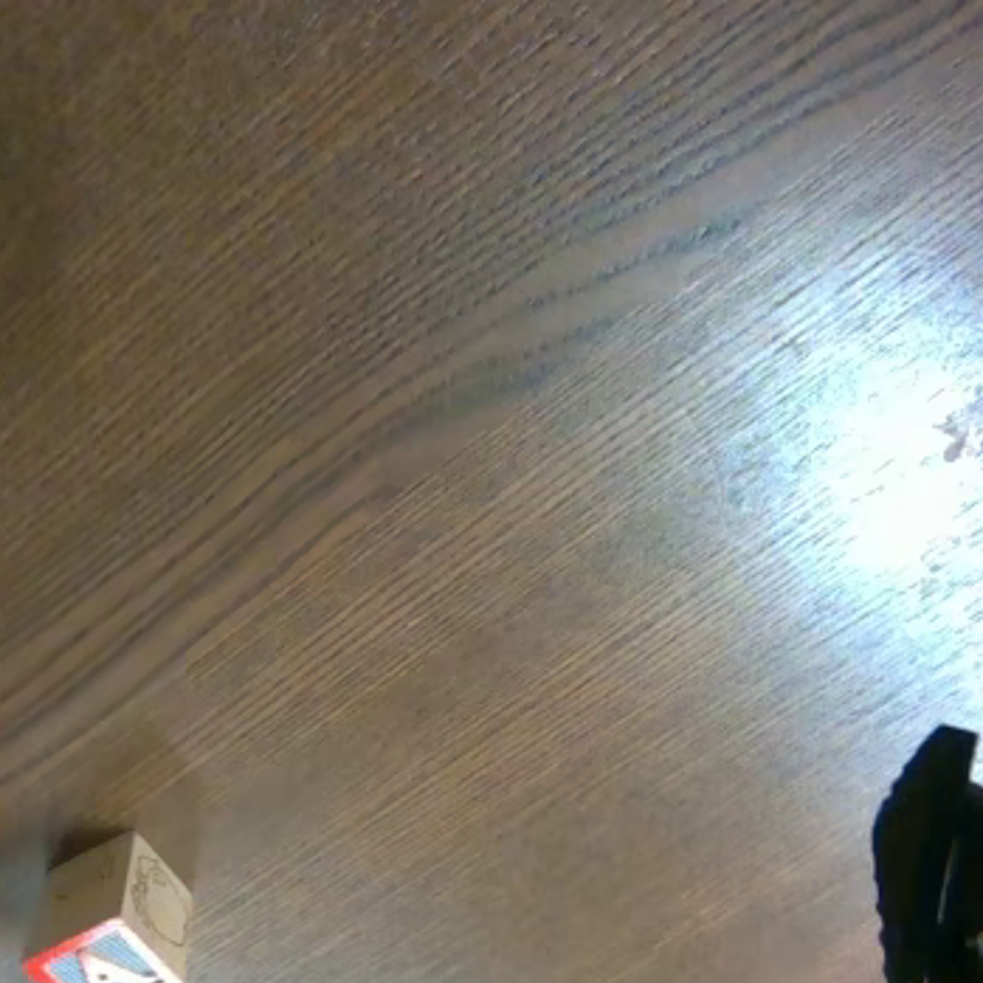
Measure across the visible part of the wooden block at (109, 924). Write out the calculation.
True size ≈ 3.9 cm
Edges: (36, 917), (188, 932)
Size in pixels = √((188 − 36)² + (932 − 917)²) = 153 px
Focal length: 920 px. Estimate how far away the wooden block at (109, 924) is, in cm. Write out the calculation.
Distance from the camera = focal length × true size / size in pixels = 920 × 3.9 / 153 = 23.5 cm
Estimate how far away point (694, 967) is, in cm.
29.1
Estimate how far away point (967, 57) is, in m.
0.19
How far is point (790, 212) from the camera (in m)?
0.20
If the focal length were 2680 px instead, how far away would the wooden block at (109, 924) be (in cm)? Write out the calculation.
Distance from the camera = focal length × true size / size in pixels = 2680 × 3.9 / 153 = 68.3 cm
